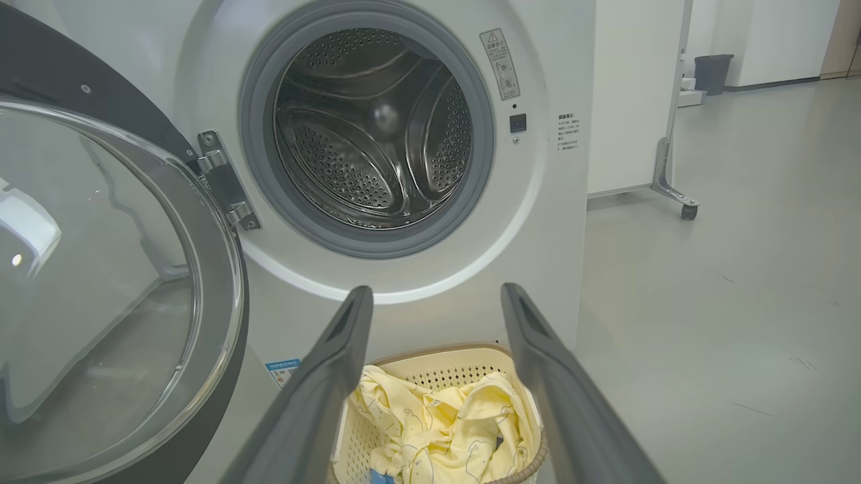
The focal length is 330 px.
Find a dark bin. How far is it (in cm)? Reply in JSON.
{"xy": [713, 64], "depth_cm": 246.7}
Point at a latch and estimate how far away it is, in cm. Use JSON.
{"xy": [213, 169], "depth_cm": 42.1}
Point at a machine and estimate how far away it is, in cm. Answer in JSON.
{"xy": [381, 116], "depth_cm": 74.1}
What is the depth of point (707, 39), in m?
2.639
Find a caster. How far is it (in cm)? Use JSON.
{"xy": [689, 210], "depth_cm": 105.5}
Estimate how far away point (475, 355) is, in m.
0.555
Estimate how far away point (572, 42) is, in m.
0.383
